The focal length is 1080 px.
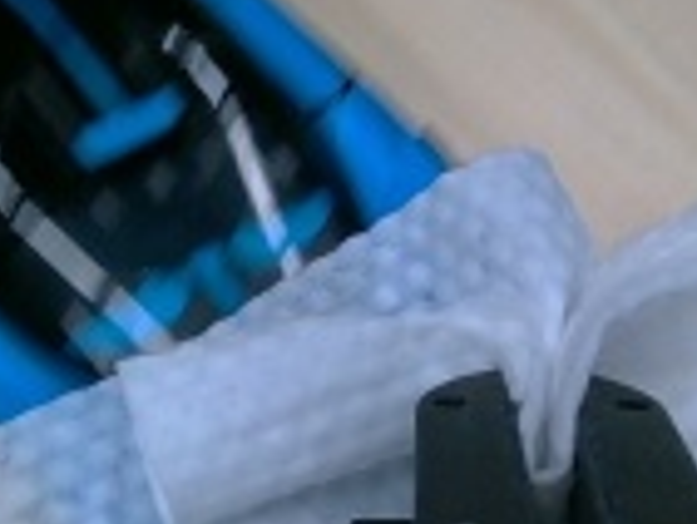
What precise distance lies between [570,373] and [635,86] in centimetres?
9.1

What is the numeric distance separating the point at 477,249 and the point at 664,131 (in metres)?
0.076

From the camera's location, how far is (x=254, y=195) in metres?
0.119

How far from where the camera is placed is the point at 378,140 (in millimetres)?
133

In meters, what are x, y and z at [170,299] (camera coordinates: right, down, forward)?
(-0.017, 0.004, 0.107)

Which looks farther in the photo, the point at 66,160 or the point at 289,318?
the point at 66,160

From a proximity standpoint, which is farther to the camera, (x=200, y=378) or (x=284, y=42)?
(x=284, y=42)

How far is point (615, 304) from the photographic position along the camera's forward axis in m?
0.098

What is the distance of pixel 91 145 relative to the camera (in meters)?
0.126

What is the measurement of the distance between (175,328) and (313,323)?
1.3 centimetres

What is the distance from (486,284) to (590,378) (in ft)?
0.043

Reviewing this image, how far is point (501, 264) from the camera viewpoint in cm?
10.2

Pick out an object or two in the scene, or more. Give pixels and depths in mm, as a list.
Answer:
- limp wipe (368, 457): 96 mm

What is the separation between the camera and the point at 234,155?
128 millimetres

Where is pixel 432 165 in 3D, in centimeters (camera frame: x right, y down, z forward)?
(1.1, -1.1, 13.3)

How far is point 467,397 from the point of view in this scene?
90 millimetres

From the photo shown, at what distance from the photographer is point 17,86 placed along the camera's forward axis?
0.131 m
